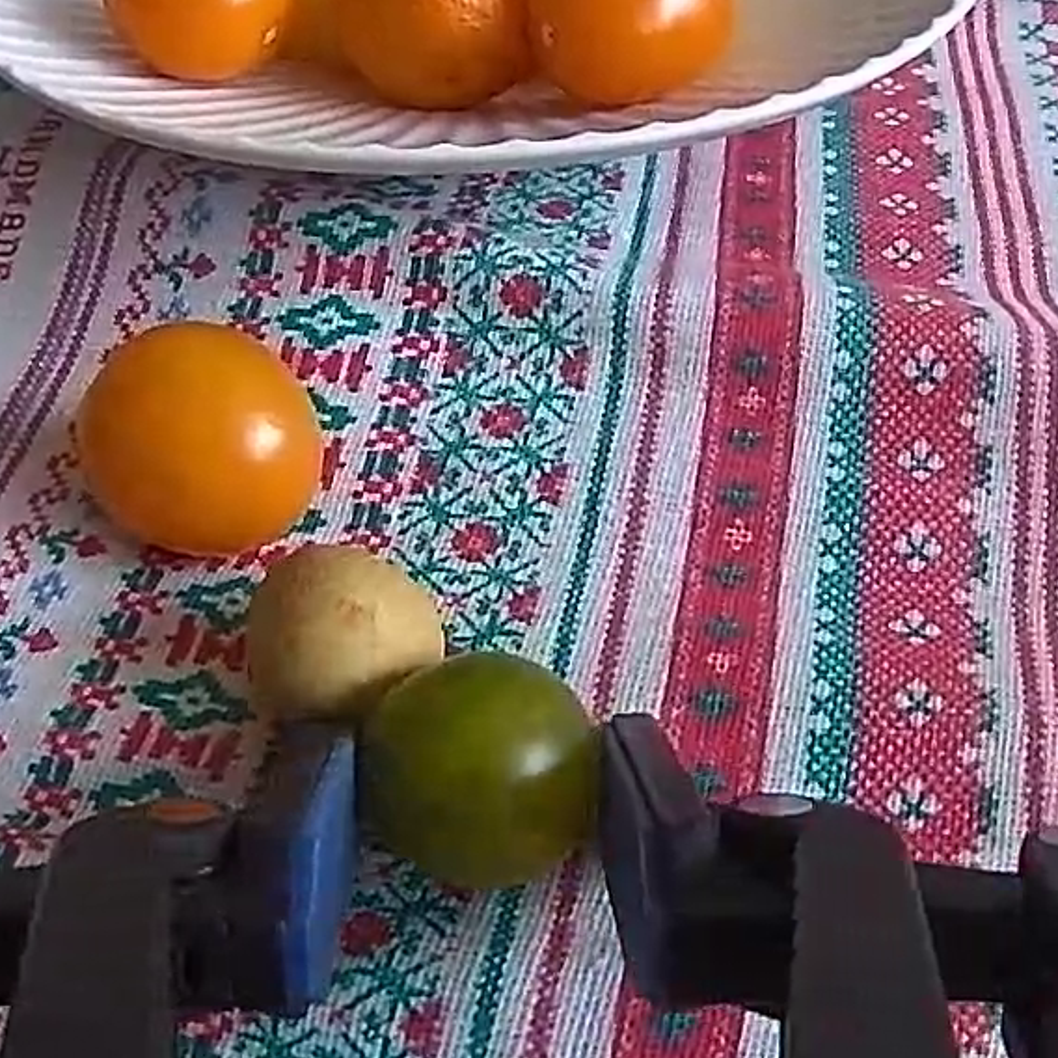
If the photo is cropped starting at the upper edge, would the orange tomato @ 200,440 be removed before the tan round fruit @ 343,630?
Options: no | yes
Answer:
yes
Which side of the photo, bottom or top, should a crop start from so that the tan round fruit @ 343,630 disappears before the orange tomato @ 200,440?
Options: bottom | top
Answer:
bottom
